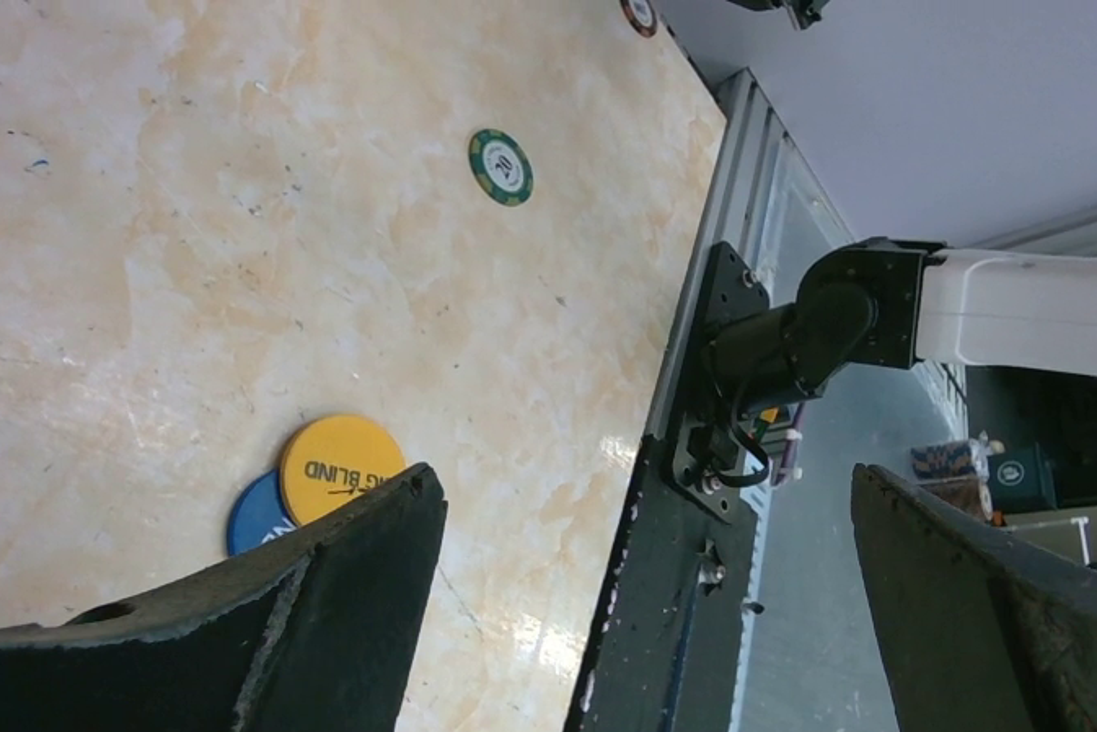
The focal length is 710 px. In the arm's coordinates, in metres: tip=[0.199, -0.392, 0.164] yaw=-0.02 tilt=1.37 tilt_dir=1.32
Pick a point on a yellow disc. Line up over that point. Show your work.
Yellow disc: at (343, 457)
Going straight down, the gripper lands at: (321, 560)
Offset right in the picture ~ -0.002 m
Offset up in the picture ~ 0.036 m
Picture right, in the arm's axes = (cos(yaw), sin(yaw)) = (cos(-0.02), sin(-0.02)) = (1.000, -0.020)
Picture up, in the arm's axes = (-sin(yaw), cos(yaw)) = (0.020, 1.000)
Move = offset right * picture right + offset up * picture up = -0.002 * (1.000, -0.020) + 0.036 * (0.020, 1.000) = (-0.001, 0.036) m
Goal = tip + move = (0.199, -0.392) + (-0.001, 0.036) = (0.198, -0.356) m
Distance to move = sqrt((-0.001)**2 + 0.036**2) = 0.036 m
Lined up before the move (within 0.02 m)? 0.036 >= 0.02, so no
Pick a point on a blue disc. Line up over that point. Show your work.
Blue disc: at (256, 514)
Going straight down, the gripper lands at: (321, 560)
Offset right in the picture ~ -0.025 m
Offset up in the picture ~ 0.011 m
Picture right, in the arm's axes = (cos(yaw), sin(yaw)) = (cos(-0.02), sin(-0.02)) = (1.000, -0.020)
Picture up, in the arm's axes = (-sin(yaw), cos(yaw)) = (0.020, 1.000)
Move = offset right * picture right + offset up * picture up = -0.025 * (1.000, -0.020) + 0.011 * (0.020, 1.000) = (-0.025, 0.011) m
Goal = tip + move = (0.199, -0.392) + (-0.025, 0.011) = (0.174, -0.381) m
Distance to move = sqrt((-0.025)**2 + 0.011**2) = 0.027 m
Lined up before the move (within 0.02 m)? 0.027 >= 0.02, so no
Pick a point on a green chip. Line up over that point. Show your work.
Green chip: at (502, 170)
Going straight down, the gripper lands at: (321, 560)
Offset right in the picture ~ 0.055 m
Offset up in the picture ~ 0.201 m
Picture right, in the arm's axes = (cos(yaw), sin(yaw)) = (cos(-0.02), sin(-0.02)) = (1.000, -0.020)
Picture up, in the arm's axes = (-sin(yaw), cos(yaw)) = (0.020, 1.000)
Move = offset right * picture right + offset up * picture up = 0.055 * (1.000, -0.020) + 0.201 * (0.020, 1.000) = (0.059, 0.200) m
Goal = tip + move = (0.199, -0.392) + (0.059, 0.200) = (0.258, -0.192) m
Distance to move = sqrt(0.059**2 + 0.200**2) = 0.209 m
Lined up before the move (within 0.02 m)? 0.209 >= 0.02, so no
